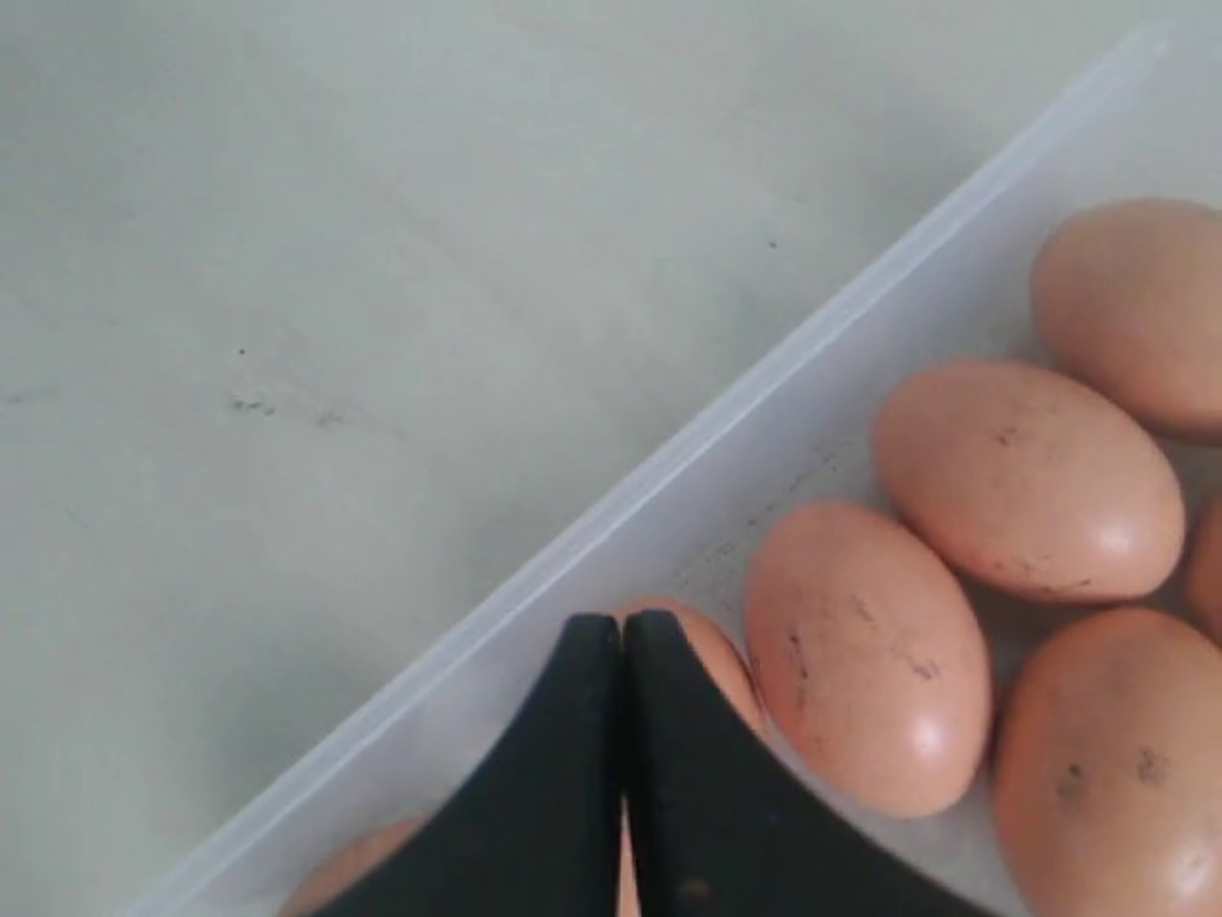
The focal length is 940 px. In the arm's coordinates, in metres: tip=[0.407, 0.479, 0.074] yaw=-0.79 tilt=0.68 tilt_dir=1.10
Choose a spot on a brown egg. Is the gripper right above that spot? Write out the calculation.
Brown egg: at (1012, 467)
Spot straight below the gripper: (713, 694)
Offset right in the picture ≈ 0.059 m
Offset up in the picture ≈ 0.038 m
Picture right, in the arm's axes = (cos(yaw), sin(yaw)) = (cos(-0.79), sin(-0.79)) = (0.704, -0.710)
Picture up, in the arm's axes = (-sin(yaw), cos(yaw)) = (0.710, 0.704)
Move = offset right × picture right + offset up × picture up = 0.059 × (0.704, -0.710) + 0.038 × (0.710, 0.704) = (0.069, -0.015) m
Target = tip + move = (0.407, 0.479) + (0.069, -0.015) = (0.476, 0.464) m
Length of the move = √(0.069² + (-0.015)²) = 0.071 m
Lined up (within 0.02 m)? 0.071 ≥ 0.02, so no
